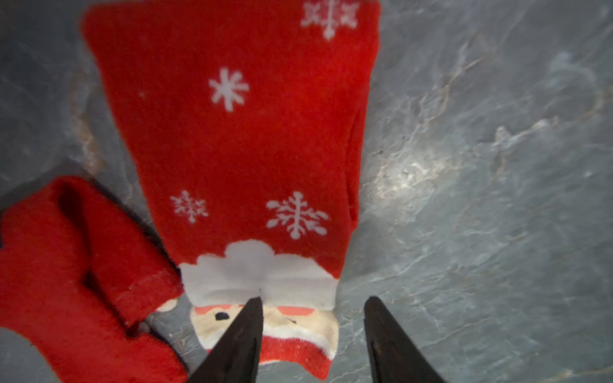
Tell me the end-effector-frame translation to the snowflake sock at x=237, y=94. left by 2 centimeters / up by 8 centimeters / forward by 1 centimeter
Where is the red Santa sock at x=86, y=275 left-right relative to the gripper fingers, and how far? left by 10 centimeters
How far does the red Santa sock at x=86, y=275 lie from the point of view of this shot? approx. 10 centimeters
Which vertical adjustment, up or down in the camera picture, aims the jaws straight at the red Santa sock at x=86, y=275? up
